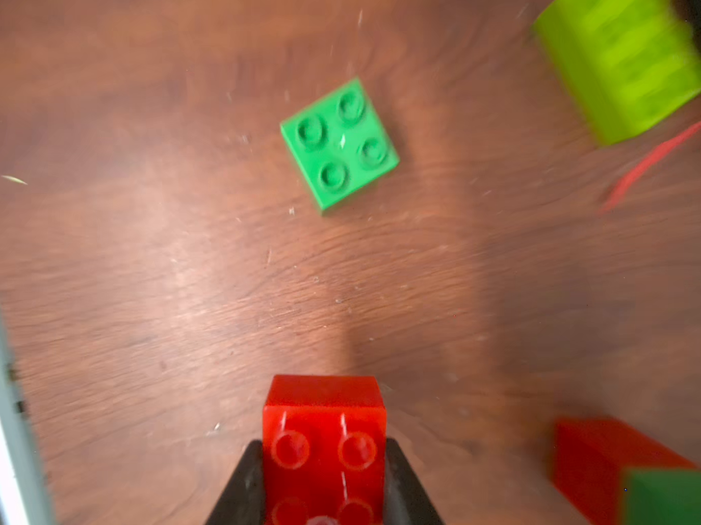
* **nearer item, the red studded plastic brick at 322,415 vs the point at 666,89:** The red studded plastic brick at 322,415.
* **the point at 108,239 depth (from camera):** 15 cm.
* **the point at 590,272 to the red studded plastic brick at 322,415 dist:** 15 cm.
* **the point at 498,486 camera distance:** 18 cm.
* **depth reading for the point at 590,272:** 17 cm.
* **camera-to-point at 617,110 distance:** 15 cm.
